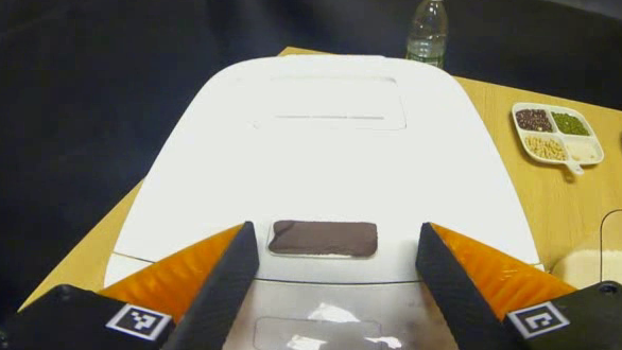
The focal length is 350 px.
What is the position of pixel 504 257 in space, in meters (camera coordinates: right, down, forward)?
(0.074, 0.042, 0.117)

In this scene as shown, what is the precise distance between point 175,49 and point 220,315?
70.6 cm

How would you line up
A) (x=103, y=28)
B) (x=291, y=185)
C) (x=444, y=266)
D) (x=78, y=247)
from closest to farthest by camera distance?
(x=444, y=266) < (x=291, y=185) < (x=78, y=247) < (x=103, y=28)

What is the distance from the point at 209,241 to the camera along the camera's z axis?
0.147 meters

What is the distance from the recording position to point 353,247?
0.554 feet

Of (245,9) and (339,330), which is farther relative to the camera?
(245,9)

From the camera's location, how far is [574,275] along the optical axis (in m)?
0.226

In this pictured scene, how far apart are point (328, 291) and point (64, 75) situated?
2.066 feet

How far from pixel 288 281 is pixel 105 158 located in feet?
2.170

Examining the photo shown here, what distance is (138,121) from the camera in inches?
26.56

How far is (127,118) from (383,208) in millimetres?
656

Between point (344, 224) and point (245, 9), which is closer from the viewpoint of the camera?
point (344, 224)

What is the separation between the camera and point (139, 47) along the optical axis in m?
0.588

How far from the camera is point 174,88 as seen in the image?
2.324 feet

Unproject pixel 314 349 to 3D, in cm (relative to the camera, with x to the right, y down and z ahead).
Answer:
(-0.1, 9.5, 14.1)

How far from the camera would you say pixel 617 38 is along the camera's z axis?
407 millimetres

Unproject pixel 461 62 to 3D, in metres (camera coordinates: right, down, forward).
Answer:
(0.298, -0.244, 0.586)

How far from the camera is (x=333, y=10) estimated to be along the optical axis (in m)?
0.586

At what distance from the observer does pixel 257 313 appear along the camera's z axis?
152mm

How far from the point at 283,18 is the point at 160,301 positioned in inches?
26.94

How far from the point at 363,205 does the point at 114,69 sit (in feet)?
2.041

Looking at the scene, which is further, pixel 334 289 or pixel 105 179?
pixel 105 179

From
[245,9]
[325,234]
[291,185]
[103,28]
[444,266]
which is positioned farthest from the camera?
[245,9]
